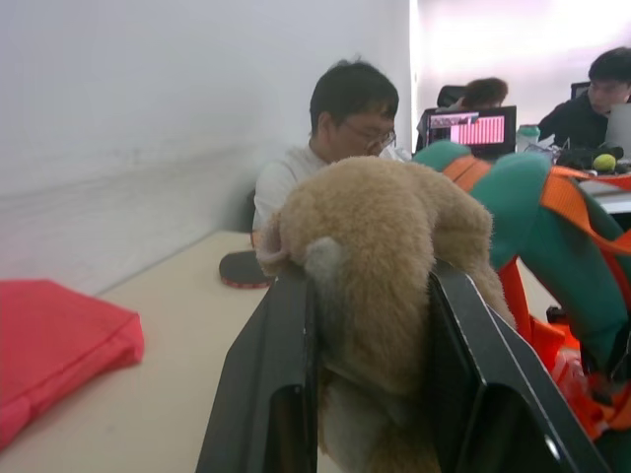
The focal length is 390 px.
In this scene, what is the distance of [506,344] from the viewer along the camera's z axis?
0.203 ft

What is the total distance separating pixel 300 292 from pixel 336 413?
33 mm

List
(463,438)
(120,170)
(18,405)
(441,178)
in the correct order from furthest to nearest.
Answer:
(120,170) → (18,405) → (441,178) → (463,438)

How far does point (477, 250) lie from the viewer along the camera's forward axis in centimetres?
10.0

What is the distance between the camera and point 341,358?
7.5 cm

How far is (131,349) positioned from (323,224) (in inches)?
19.23

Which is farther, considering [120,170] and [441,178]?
[120,170]

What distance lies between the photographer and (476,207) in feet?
0.331

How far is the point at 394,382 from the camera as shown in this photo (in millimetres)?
73

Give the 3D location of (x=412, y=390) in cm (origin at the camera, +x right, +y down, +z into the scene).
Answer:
(1.8, 2.9, 7.4)

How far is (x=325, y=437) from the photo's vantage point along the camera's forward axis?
0.087 meters

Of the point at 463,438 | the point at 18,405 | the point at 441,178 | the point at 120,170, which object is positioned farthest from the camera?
the point at 120,170

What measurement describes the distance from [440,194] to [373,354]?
43 millimetres

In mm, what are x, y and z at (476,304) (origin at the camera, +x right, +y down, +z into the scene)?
(28, 12, 67)

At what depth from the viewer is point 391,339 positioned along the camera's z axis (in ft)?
0.231

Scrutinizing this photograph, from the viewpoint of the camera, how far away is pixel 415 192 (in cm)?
8.8

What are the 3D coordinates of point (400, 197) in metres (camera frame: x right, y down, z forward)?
(0.018, -0.008, 0.081)

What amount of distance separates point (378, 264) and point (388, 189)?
0.019 meters

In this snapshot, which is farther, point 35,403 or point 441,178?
point 35,403

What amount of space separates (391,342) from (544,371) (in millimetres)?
24

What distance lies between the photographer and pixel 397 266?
7.1cm

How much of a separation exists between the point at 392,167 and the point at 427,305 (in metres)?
0.034

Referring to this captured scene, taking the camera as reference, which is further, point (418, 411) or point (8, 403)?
point (8, 403)
